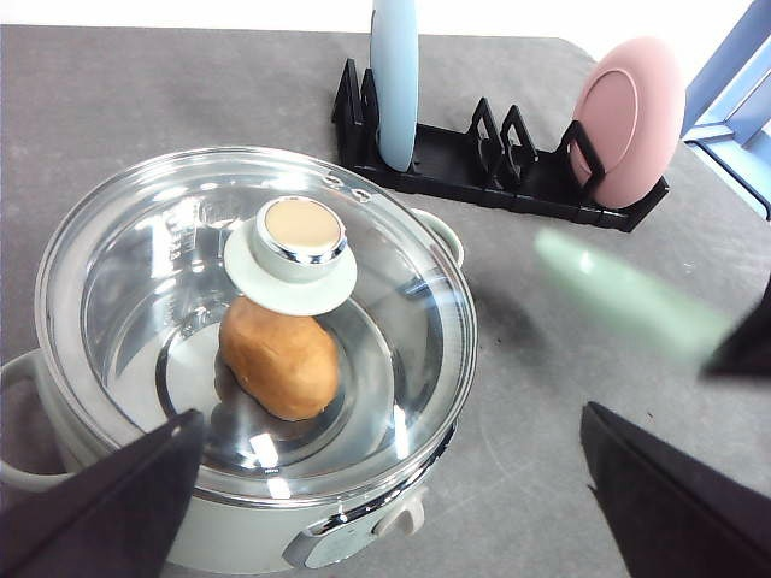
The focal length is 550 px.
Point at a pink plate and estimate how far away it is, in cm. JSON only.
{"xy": [628, 121], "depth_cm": 62.4}
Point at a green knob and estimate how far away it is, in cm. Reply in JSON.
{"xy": [289, 251], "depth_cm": 26.7}
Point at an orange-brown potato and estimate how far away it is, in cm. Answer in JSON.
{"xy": [280, 358], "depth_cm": 33.4}
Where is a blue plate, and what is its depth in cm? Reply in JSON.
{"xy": [393, 80], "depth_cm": 50.2}
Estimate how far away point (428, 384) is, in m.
0.351
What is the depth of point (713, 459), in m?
0.540
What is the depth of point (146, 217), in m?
0.338
